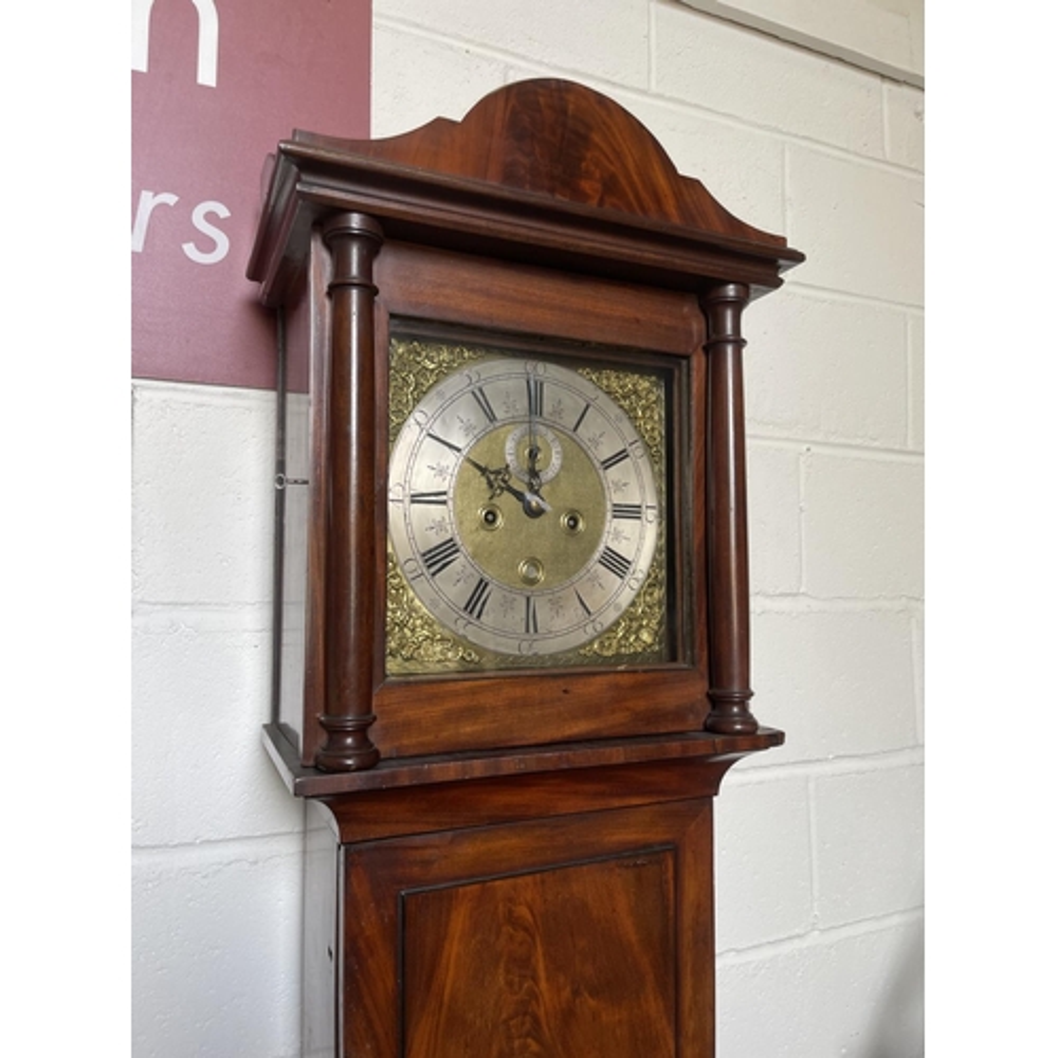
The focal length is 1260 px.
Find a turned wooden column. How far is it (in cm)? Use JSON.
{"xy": [350, 498], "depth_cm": 109.0}
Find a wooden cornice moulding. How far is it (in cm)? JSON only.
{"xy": [519, 193], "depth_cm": 114.7}
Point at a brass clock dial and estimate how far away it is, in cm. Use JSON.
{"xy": [521, 513], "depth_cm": 120.4}
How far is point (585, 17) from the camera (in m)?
1.572
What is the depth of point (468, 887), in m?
1.169
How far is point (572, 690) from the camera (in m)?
1.198
